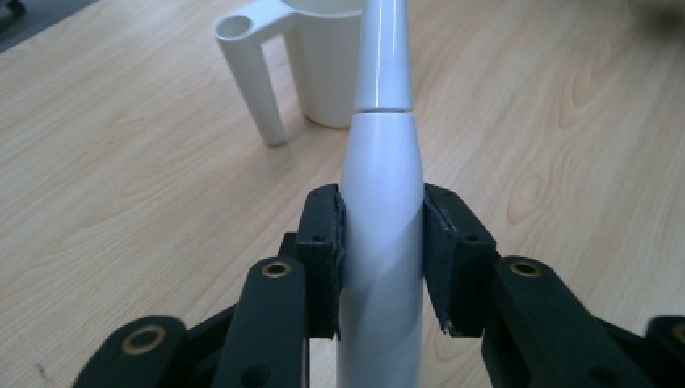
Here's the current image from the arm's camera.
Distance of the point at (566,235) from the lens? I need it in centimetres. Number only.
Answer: 22.1
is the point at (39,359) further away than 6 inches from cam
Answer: Yes.
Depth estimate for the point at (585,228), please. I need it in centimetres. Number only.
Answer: 22.2
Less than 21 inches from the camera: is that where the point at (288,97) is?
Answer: Yes.
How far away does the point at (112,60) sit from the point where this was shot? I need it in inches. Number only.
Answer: 13.0
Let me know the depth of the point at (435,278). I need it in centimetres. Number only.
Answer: 8.8
